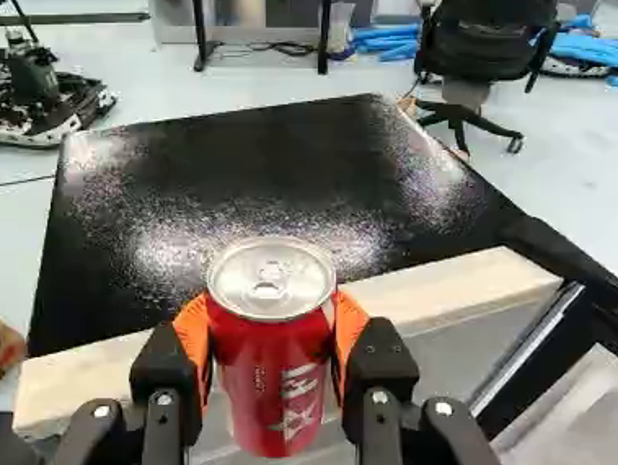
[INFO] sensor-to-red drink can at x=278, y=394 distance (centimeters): 17.0
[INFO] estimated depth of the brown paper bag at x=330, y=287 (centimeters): Not visible.
